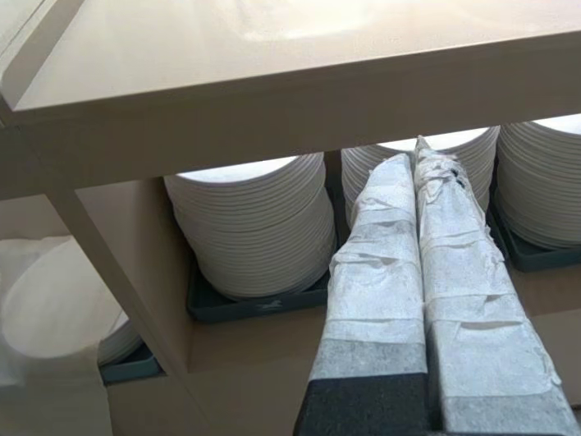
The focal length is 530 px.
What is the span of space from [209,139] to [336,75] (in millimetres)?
138

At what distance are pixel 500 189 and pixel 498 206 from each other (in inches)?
1.47

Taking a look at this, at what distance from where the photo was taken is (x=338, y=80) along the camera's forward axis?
46.9 cm

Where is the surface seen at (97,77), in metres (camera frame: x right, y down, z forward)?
(-0.175, -0.130, 0.510)

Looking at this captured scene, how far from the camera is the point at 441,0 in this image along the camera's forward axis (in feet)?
1.698

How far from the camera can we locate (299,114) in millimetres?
497

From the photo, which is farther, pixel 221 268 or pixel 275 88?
pixel 221 268

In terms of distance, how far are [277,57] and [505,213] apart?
0.537m

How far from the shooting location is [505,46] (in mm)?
444

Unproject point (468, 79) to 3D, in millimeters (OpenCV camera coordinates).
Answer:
(166, -130, 469)

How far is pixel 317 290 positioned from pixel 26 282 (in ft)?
1.545

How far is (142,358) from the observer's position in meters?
0.819

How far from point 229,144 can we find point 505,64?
0.890 feet

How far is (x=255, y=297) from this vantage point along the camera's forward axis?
859 mm

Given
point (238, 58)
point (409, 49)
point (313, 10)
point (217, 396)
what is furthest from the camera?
point (217, 396)

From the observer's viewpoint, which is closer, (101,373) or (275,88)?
(275,88)

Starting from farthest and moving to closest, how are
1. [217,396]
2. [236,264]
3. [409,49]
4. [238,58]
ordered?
[217,396] → [236,264] → [238,58] → [409,49]

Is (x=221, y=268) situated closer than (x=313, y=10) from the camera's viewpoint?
No

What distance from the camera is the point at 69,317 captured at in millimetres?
860

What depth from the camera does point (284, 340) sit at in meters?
0.838

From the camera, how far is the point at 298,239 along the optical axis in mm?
806

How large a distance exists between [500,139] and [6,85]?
2.112 feet

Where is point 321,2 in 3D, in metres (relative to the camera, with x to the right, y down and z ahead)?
(0.034, -0.231, 0.557)
